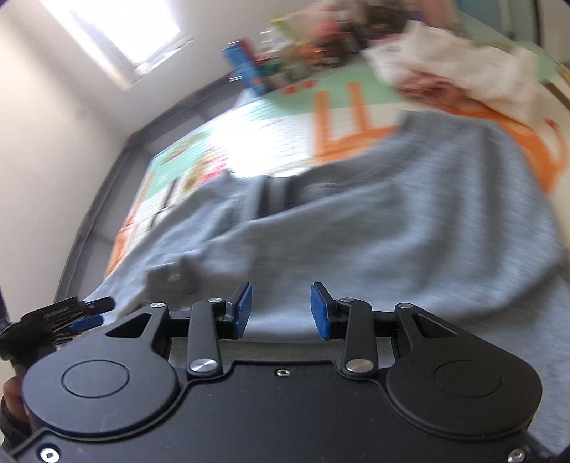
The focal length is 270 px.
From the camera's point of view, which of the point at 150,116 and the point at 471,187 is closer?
the point at 471,187

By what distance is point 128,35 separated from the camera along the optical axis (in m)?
1.155

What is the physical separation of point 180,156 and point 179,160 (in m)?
0.021

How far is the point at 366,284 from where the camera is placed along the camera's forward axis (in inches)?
9.83

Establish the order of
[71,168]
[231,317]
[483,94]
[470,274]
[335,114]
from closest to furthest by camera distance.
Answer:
[231,317] → [470,274] → [483,94] → [335,114] → [71,168]

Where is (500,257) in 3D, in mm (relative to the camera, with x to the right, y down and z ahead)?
(204, 28, 190)

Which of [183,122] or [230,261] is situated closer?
[230,261]

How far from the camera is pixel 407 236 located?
0.251m

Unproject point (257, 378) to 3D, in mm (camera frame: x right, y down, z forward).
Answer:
(-6, 34, 53)

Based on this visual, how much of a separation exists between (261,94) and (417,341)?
27.21 inches

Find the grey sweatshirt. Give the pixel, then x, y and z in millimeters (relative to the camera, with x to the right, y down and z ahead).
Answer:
(374, 221), at (97, -7, 278)

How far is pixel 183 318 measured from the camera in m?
0.083

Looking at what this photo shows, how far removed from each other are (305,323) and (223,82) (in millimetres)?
1407

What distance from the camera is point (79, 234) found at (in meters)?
1.222

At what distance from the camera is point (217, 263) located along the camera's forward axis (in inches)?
12.64

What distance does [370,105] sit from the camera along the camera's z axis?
416 mm

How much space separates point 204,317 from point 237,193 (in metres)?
0.337

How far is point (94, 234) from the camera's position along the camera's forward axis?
51.19 inches
